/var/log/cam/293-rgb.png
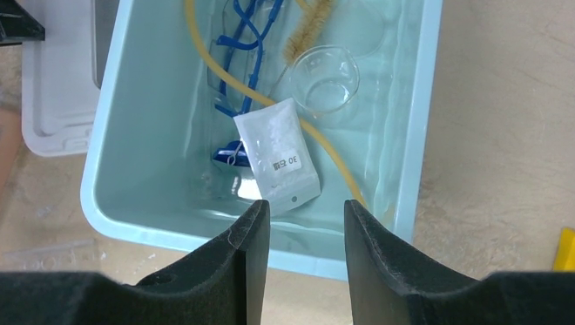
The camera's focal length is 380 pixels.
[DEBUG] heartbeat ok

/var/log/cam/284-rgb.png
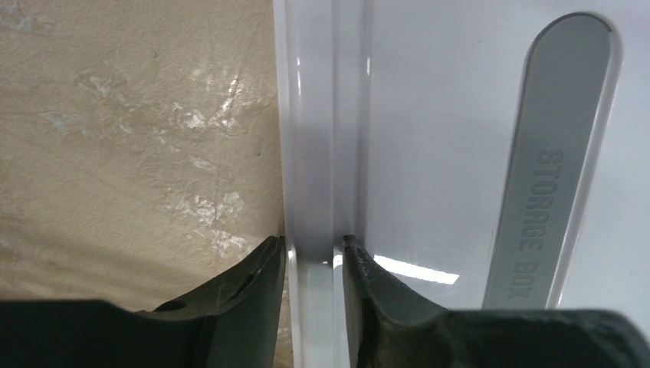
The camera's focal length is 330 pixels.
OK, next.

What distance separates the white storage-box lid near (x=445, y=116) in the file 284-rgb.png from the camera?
0.127 meters
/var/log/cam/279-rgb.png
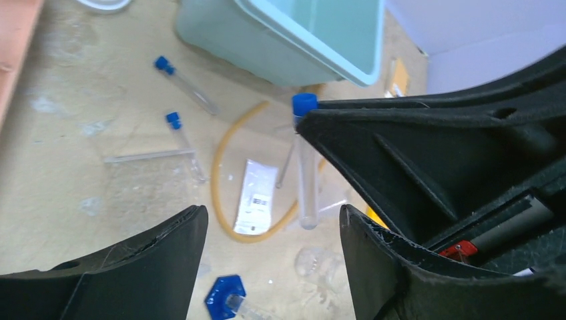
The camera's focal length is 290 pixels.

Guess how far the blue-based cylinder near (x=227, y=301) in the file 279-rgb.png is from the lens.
0.348 meters
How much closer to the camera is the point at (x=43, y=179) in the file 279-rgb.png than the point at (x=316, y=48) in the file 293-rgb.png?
0.148 meters
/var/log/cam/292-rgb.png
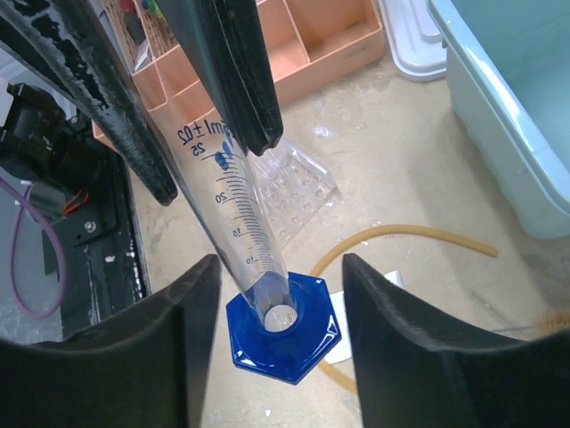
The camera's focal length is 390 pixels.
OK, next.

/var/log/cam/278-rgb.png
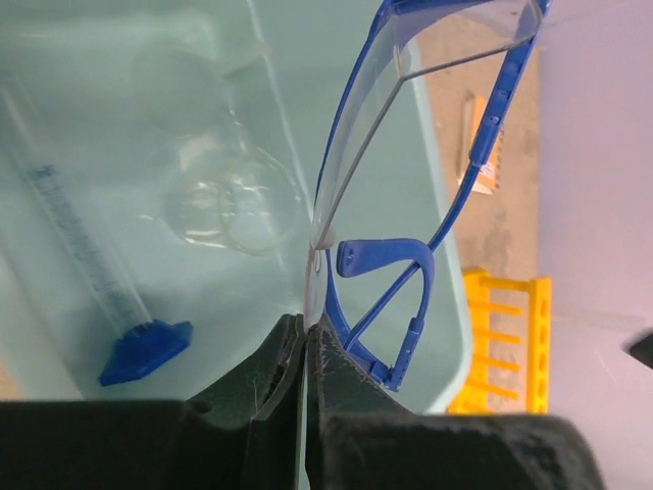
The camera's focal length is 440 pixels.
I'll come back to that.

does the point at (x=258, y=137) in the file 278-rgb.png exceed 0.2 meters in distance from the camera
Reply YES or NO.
YES
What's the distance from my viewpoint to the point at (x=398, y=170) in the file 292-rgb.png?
0.392 meters
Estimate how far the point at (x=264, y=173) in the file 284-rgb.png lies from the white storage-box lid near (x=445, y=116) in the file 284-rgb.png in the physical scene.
0.077 meters
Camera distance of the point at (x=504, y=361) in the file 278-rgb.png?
0.554 meters
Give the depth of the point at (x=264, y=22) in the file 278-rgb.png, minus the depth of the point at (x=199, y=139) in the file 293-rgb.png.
-0.096 meters
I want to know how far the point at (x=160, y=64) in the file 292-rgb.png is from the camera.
0.427 meters
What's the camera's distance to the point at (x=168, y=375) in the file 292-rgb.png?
0.077 meters
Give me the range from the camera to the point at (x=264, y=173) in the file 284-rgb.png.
0.140 meters
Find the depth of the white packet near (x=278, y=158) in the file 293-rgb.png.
0.338 meters
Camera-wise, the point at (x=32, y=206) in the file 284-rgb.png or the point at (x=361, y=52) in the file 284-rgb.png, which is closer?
the point at (x=361, y=52) in the file 284-rgb.png
